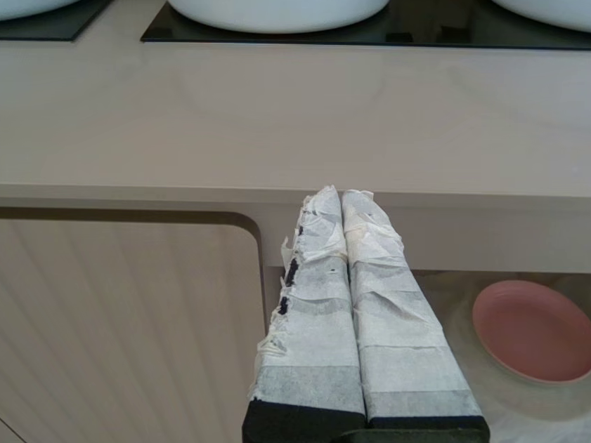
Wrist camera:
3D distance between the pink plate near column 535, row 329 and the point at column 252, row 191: 23.6 in
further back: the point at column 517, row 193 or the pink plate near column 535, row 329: the pink plate near column 535, row 329
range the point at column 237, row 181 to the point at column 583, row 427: 25.2 in
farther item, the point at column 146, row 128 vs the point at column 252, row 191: the point at column 146, row 128
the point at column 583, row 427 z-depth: 25.5 in
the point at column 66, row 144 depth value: 15.9 in
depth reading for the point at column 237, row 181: 14.4 in
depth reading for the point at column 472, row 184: 14.4 in
